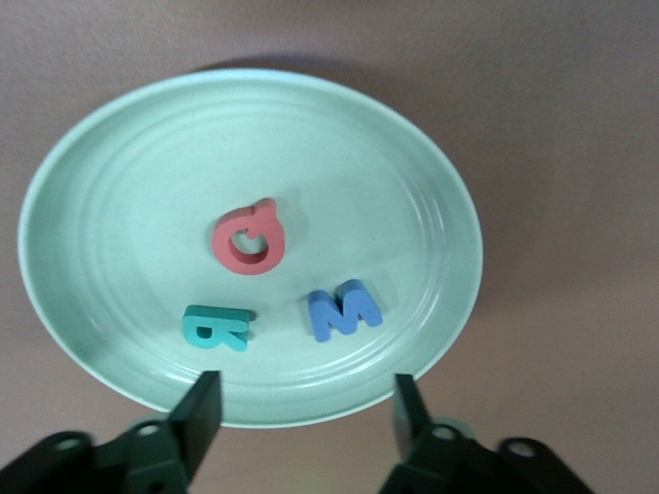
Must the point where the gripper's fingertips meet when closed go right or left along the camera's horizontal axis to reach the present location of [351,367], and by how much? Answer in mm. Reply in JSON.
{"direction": "right", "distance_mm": 21}

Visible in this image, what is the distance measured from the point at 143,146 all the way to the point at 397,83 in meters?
0.103

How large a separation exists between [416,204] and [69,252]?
0.154 m

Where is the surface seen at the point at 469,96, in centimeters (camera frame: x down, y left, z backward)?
(-6.4, -5.6, -16.3)

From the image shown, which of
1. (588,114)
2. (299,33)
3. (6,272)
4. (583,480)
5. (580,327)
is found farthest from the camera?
(583,480)

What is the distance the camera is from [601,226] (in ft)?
0.678

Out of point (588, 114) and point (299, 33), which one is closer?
point (299, 33)

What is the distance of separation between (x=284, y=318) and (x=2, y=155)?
0.144m

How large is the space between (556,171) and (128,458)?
0.656ft

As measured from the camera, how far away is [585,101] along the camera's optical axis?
0.168 metres

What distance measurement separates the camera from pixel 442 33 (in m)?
0.149

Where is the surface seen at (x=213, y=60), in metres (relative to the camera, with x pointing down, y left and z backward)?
(-0.071, 0.044, -0.148)

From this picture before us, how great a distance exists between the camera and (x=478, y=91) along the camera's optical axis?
0.162 meters

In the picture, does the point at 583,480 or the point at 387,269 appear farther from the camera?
the point at 583,480

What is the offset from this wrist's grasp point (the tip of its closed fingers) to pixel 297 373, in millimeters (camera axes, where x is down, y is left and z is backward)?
(11, 11, -75)

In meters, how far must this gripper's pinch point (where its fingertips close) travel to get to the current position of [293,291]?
0.061

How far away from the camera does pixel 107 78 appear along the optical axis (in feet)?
0.487

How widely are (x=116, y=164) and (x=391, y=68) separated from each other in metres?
0.115

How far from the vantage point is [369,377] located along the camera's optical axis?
23.4cm

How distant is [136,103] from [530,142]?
0.528 ft

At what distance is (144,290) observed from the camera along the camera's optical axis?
0.200 metres

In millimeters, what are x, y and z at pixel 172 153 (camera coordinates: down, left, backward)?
(-40, 65, -161)

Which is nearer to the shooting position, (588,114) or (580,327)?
(588,114)

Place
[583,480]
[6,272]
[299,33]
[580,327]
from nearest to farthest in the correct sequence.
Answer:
[299,33], [6,272], [580,327], [583,480]

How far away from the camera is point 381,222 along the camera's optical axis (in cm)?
18.8

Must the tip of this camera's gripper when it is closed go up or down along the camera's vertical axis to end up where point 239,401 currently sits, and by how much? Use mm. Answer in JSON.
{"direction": "down", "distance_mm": 29}

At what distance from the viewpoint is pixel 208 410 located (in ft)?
0.459
